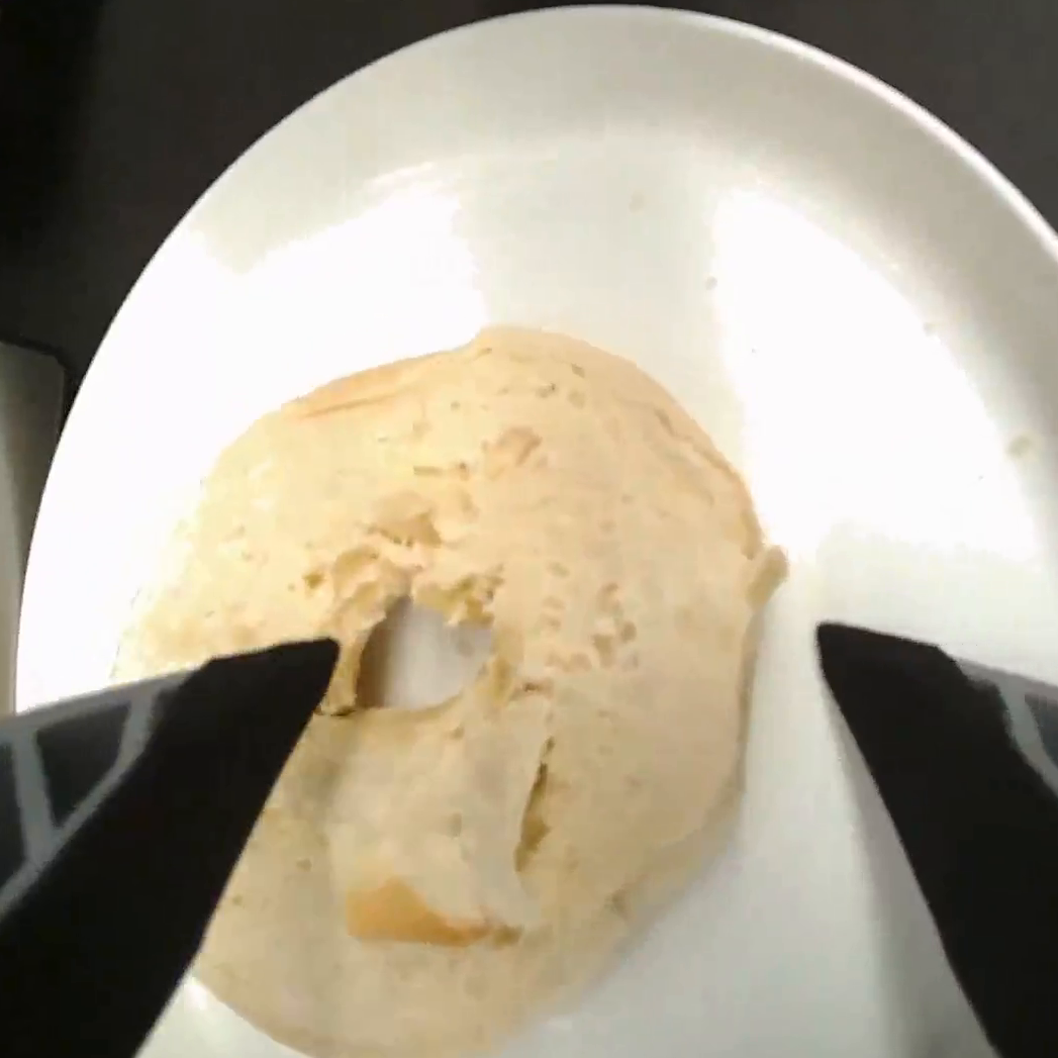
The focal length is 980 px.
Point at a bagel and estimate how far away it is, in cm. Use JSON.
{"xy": [449, 866], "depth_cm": 10.9}
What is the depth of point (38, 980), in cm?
7.0
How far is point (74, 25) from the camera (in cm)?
23.2
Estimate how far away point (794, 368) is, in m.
0.126
